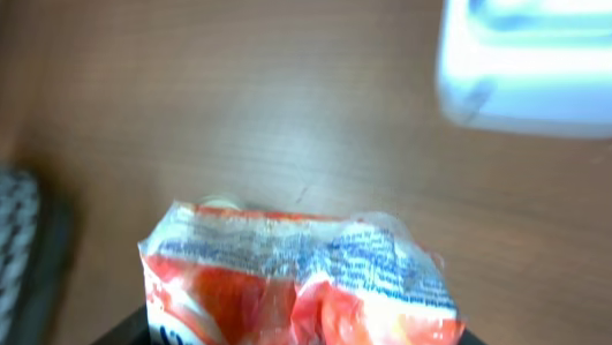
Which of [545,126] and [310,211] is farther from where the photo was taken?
[310,211]

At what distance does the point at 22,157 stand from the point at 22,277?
180 mm

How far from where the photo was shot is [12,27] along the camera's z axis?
561 millimetres

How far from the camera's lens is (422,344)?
0.062m

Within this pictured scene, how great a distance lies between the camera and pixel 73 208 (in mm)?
408

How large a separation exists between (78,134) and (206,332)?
1.455ft

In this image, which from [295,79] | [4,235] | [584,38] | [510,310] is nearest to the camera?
[584,38]

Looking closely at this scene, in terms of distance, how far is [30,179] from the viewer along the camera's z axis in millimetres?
411

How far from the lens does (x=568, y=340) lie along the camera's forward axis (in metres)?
0.199

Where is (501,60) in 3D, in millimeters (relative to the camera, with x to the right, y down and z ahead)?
(91, -52, 176)

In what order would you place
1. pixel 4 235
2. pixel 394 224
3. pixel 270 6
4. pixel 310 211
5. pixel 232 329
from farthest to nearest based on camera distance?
1. pixel 4 235
2. pixel 270 6
3. pixel 310 211
4. pixel 394 224
5. pixel 232 329

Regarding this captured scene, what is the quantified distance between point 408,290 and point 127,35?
0.455 meters

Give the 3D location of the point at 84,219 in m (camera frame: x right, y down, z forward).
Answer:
(-0.241, 0.051, 0.395)

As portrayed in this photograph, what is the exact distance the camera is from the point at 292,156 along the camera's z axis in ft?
0.960

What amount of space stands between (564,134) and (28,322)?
1.724ft

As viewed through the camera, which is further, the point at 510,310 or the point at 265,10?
the point at 265,10

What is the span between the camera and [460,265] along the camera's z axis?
22.7cm

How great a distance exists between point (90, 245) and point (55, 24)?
326 mm

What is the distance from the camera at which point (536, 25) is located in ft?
0.549

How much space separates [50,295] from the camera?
40.1cm

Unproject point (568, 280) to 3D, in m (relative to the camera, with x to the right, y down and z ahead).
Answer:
(0.140, 0.058, 0.203)

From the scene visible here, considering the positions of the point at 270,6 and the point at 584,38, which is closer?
the point at 584,38

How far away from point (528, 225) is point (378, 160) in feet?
0.316
